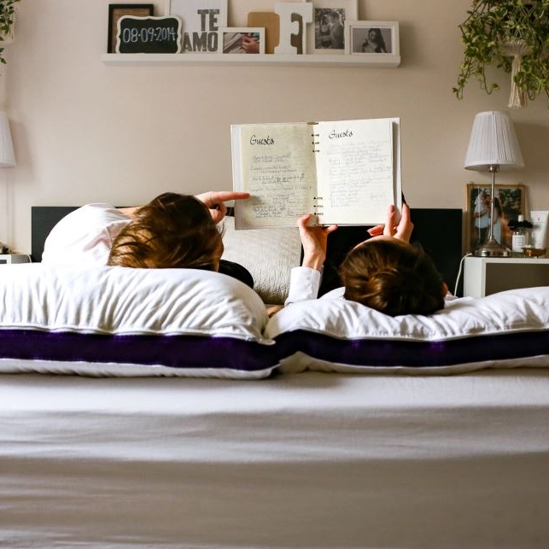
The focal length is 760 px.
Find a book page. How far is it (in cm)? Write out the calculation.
Pixel: (357, 171)
Endpoints: (353, 224), (360, 120)
Apparent span = sqrt((360 - 353)^2 + (224 - 120)^2) = 104 px
Actual span: about 23.9 cm
Depth = focal length * actual span / apparent span = 760 * 23.9 / 104 = 174.7 cm
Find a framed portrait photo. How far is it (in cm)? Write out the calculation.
Pixel: (482, 212)
Endpoints: (467, 250), (518, 183)
Apparent span = sqrt((518 - 467)^2 + (250 - 183)^2) = 84 px
Actual span: about 30.3 cm
Depth = focal length * actual span / apparent span = 760 * 30.3 / 84 = 274.1 cm
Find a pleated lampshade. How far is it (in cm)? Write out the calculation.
Pixel: (493, 143)
Endpoints: (492, 111), (493, 165)
Apparent span = sqrt((493 - 492)^2 + (165 - 111)^2) = 54 px
Actual span: about 18.1 cm
Depth = focal length * actual span / apparent span = 760 * 18.1 / 54 = 254.7 cm
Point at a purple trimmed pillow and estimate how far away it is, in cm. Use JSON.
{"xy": [76, 322], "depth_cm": 120.7}
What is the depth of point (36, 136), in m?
2.761
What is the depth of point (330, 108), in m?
2.754
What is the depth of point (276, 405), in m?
1.164
